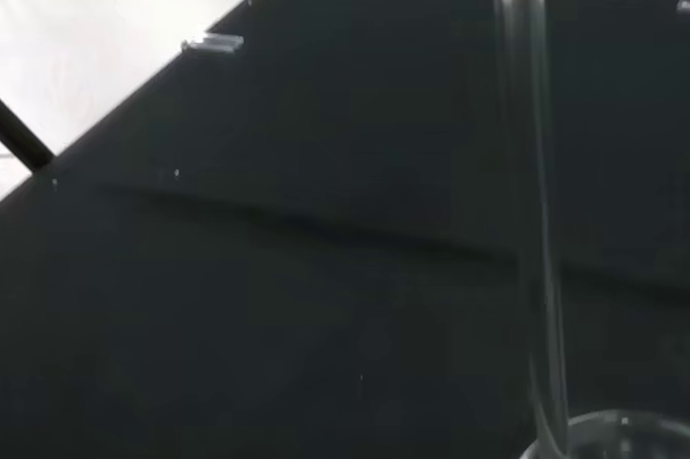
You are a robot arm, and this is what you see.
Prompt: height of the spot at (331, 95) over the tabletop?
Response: It's 0 millimeters up.

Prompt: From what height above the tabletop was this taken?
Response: It's 318 millimeters up.

